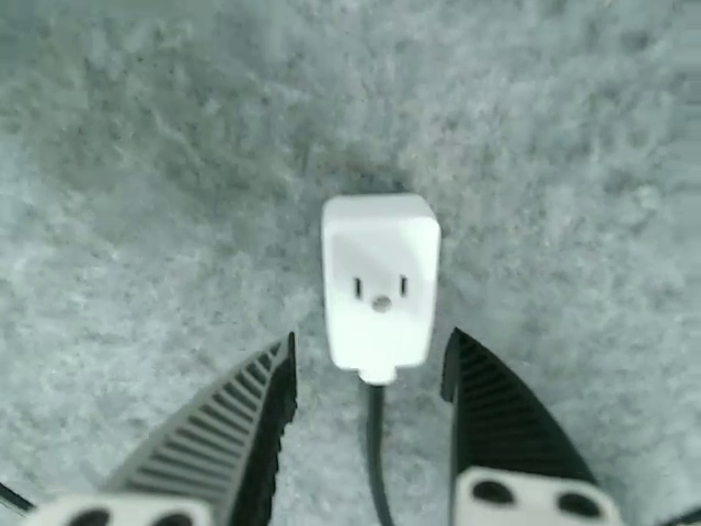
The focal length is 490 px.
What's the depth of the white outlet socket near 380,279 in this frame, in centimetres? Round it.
About 14 centimetres.
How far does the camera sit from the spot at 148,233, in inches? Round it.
The camera is 6 inches from the spot at 148,233.
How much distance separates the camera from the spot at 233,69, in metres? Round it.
Close to 0.13 metres.
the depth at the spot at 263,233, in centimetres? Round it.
The depth is 15 centimetres.
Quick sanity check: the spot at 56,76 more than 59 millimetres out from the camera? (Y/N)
Y
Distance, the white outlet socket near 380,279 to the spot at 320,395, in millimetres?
Close to 59 millimetres.
